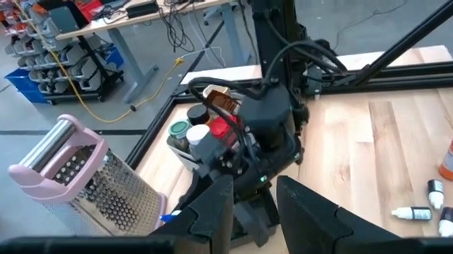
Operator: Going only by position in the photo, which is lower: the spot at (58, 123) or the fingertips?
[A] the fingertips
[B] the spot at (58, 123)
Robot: [A]
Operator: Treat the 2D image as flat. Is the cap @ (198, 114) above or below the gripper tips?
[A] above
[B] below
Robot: [A]
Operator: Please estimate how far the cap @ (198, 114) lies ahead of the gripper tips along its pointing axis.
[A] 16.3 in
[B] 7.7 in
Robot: [A]
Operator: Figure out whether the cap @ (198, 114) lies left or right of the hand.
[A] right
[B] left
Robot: [B]
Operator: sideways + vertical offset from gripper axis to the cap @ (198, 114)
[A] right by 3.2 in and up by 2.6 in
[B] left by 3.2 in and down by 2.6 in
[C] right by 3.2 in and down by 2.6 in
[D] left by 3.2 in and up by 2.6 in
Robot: [B]
